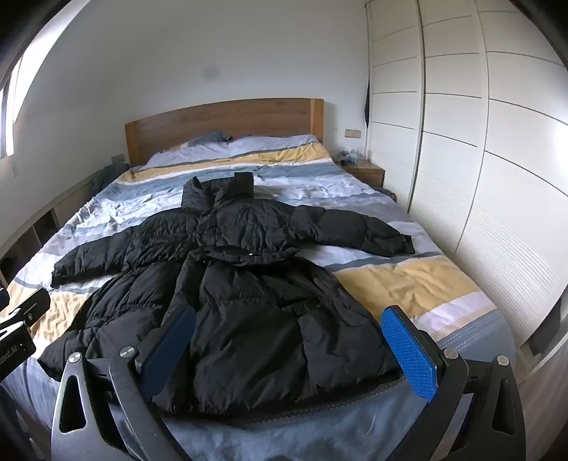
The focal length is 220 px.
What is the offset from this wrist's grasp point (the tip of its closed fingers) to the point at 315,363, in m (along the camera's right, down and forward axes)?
(0.033, 0.120, 0.120)

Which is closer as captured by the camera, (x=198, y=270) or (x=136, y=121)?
(x=198, y=270)

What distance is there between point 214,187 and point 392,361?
2.972 ft

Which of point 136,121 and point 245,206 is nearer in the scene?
point 245,206

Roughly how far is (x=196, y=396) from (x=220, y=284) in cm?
20.6

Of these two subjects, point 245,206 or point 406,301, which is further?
point 245,206

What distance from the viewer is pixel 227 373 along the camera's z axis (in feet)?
0.75

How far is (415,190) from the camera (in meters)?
1.41

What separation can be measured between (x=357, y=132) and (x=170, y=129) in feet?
5.78

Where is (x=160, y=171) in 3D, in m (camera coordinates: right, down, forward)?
(-0.948, -0.513, 1.343)

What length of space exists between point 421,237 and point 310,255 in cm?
39.5

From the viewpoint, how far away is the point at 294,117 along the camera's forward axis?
1.69 metres

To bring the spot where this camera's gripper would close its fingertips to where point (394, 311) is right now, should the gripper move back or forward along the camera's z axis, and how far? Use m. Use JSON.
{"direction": "back", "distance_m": 0.035}

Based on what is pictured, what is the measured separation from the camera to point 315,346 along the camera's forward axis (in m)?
0.28

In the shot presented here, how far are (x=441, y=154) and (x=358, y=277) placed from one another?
1.22 metres

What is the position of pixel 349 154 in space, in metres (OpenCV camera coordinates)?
(0.559, -0.807, 1.860)

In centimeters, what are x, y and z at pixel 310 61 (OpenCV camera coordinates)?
(18.7, -161.8, 146.3)

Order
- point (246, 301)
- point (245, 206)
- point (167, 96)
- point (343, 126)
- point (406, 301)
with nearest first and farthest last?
point (246, 301) < point (406, 301) < point (245, 206) < point (167, 96) < point (343, 126)

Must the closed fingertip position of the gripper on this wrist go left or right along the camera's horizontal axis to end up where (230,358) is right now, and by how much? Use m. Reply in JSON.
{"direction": "left", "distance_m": 0.078}

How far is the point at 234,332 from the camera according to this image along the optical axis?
11.28 inches

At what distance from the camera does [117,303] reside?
0.32 metres

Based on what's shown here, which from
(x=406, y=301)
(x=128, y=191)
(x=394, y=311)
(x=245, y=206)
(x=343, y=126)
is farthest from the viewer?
(x=343, y=126)

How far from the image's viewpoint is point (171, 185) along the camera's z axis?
1077 mm

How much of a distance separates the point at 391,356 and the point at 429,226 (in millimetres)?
1398

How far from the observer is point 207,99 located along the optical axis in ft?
4.93

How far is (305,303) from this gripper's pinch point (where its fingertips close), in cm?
24.3

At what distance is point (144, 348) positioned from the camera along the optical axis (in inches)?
2.55
